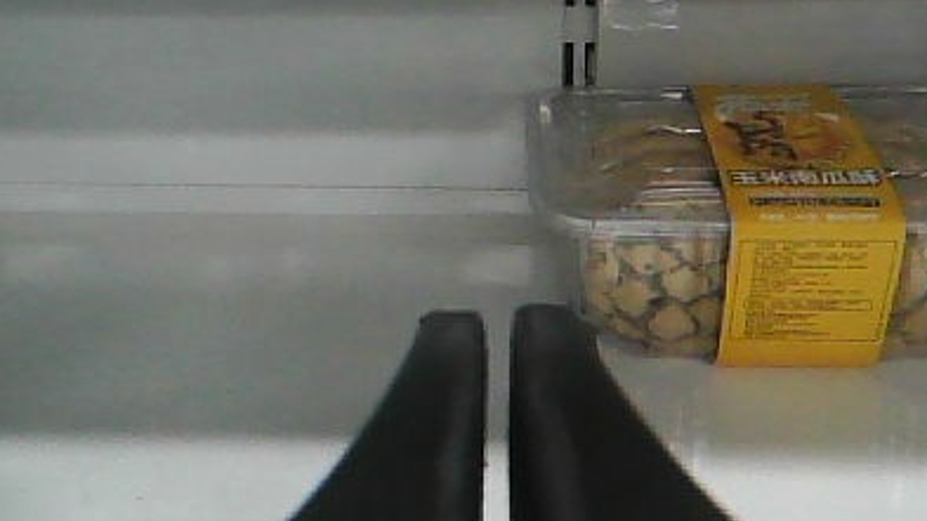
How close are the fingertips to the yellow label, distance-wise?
around 15.6 in
